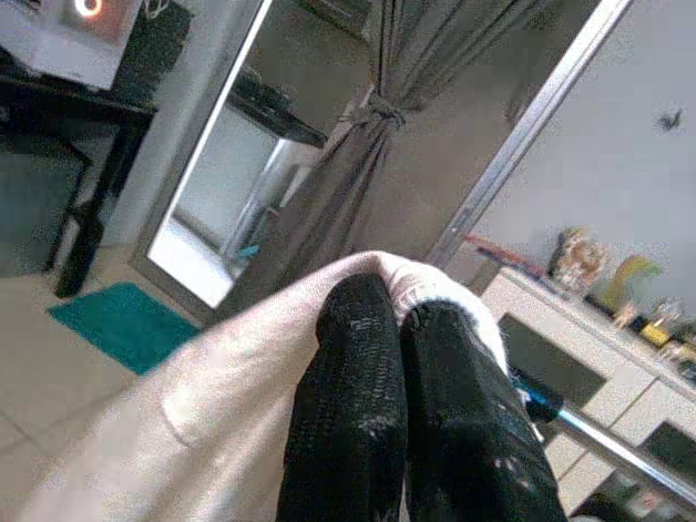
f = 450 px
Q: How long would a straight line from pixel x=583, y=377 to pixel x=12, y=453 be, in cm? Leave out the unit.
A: 126.3
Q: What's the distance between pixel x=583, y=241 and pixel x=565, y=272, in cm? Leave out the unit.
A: 11.3
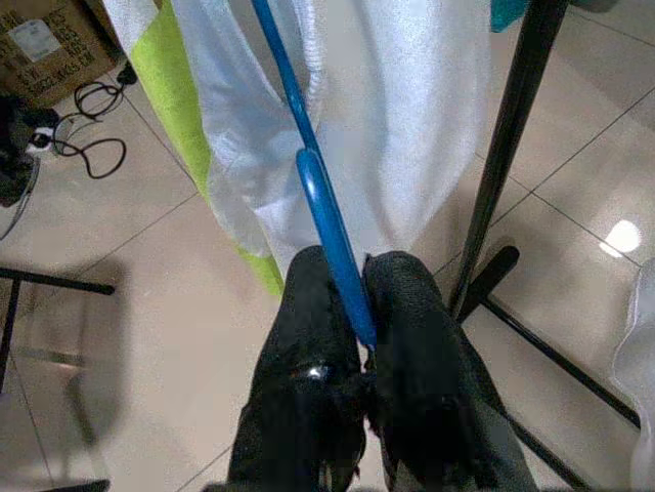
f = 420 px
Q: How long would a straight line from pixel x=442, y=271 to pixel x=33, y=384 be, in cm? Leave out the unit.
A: 97.3
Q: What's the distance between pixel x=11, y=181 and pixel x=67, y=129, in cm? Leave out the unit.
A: 25.1
